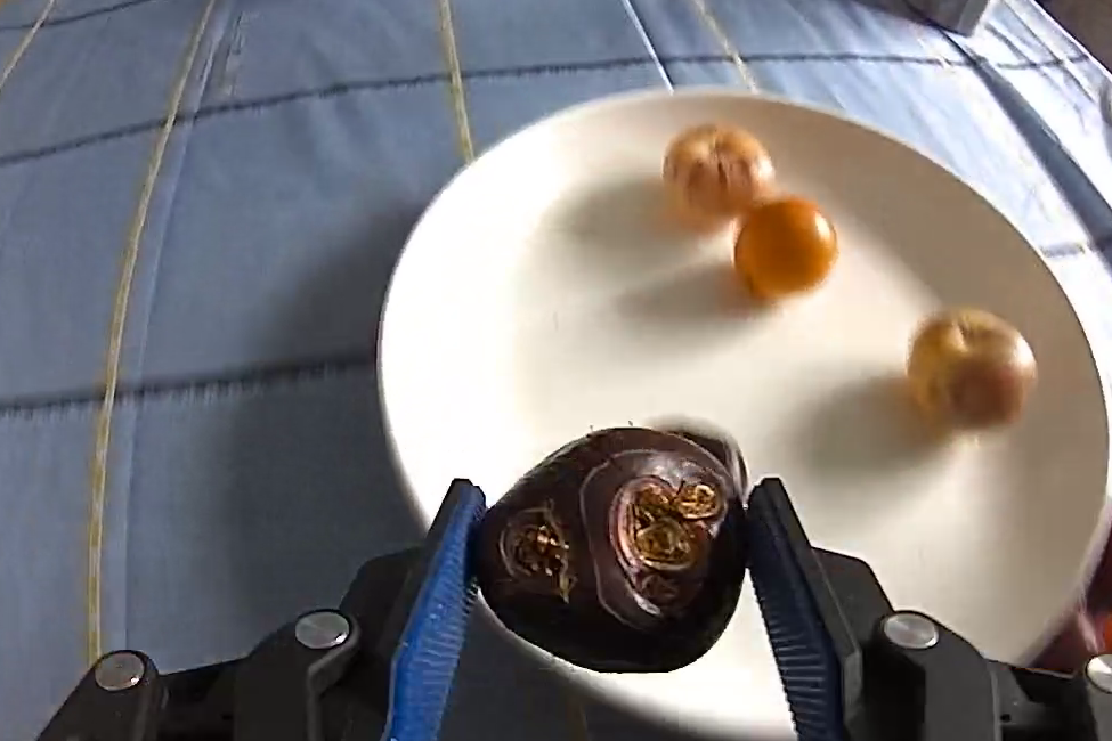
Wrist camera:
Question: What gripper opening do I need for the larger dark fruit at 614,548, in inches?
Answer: 1.7 inches

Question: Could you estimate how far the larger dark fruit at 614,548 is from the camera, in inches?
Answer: 4.1 inches

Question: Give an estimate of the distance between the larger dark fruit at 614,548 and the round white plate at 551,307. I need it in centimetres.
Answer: 15.3 centimetres

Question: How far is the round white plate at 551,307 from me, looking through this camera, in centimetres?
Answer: 24.9 centimetres

